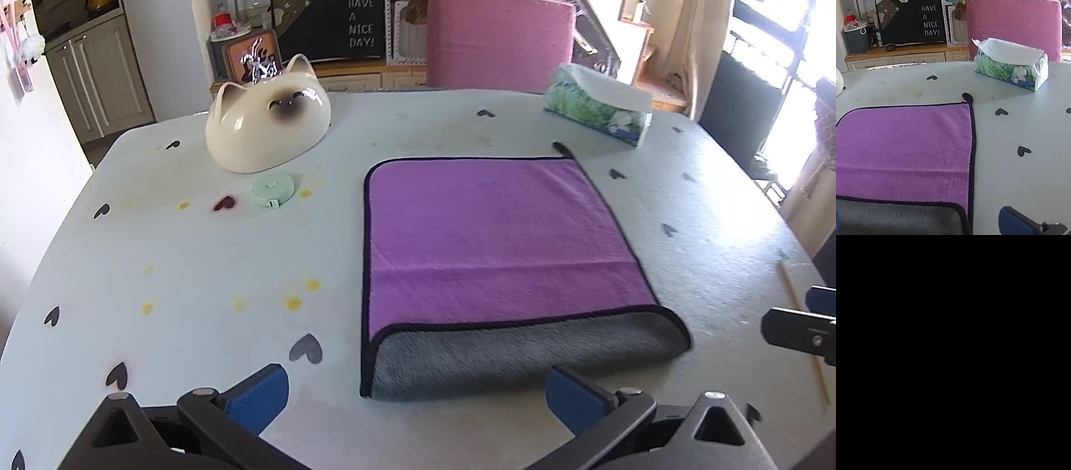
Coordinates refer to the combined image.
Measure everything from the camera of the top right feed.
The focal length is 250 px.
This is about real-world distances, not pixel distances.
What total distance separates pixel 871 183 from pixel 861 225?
0.084 meters

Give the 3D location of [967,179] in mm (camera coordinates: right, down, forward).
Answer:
(21, 90, 355)

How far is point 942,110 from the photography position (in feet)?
1.626

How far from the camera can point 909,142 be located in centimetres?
42.6

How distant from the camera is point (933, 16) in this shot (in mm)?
2001

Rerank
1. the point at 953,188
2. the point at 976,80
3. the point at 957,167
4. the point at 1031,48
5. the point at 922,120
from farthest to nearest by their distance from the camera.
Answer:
the point at 976,80 → the point at 1031,48 → the point at 922,120 → the point at 957,167 → the point at 953,188

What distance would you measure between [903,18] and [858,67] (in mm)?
658

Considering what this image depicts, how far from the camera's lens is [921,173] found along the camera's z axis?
366mm

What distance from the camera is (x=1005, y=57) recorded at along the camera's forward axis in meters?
0.542

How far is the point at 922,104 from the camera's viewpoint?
1.741 ft

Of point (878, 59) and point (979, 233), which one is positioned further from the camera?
point (878, 59)

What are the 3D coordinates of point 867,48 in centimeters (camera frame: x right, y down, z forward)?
(-80.7, -69.4, 223.9)

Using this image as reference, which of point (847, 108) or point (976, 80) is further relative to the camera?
point (976, 80)

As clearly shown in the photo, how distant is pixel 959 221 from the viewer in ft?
0.914

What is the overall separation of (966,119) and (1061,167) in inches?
7.75

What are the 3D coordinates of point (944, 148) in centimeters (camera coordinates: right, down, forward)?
(-1.5, 5.2, 40.8)

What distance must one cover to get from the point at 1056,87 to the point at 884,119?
40.7 cm

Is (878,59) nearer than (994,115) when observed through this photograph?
No

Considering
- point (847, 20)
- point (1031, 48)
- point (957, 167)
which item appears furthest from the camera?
point (847, 20)

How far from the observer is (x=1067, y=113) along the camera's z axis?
0.476 m

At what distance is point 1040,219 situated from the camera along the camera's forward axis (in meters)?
0.294

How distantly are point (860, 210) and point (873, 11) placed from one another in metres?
2.426

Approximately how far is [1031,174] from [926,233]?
0.183m
